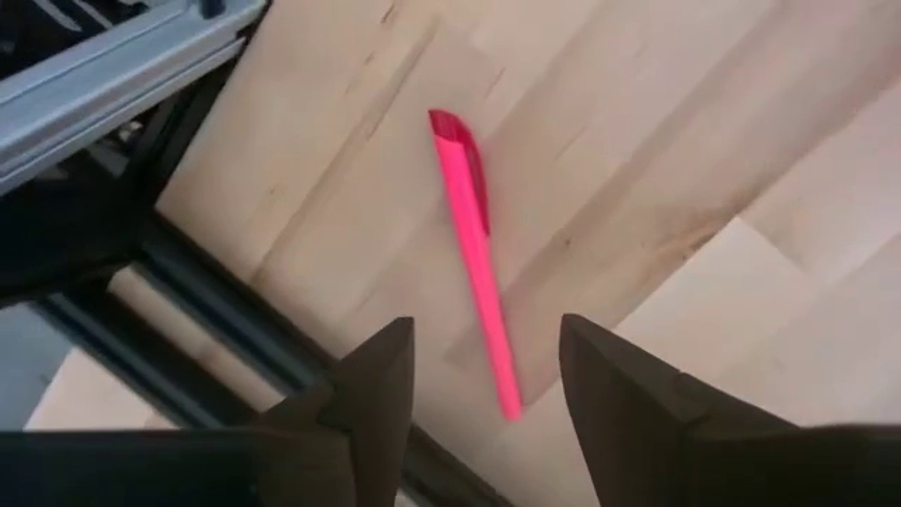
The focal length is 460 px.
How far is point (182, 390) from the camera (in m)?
0.209
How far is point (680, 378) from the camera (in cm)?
7.3
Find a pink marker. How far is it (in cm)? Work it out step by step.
Pixel: (473, 254)
Endpoints: (449, 113), (517, 418)
Apparent span = sqrt((517 - 449)**2 + (418 - 113)**2) = 312 px
True span ~ 13.4 cm
Depth = focal length * true span / apparent span = 460 * 13.4 / 312 = 19.8 cm
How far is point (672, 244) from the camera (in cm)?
18.0
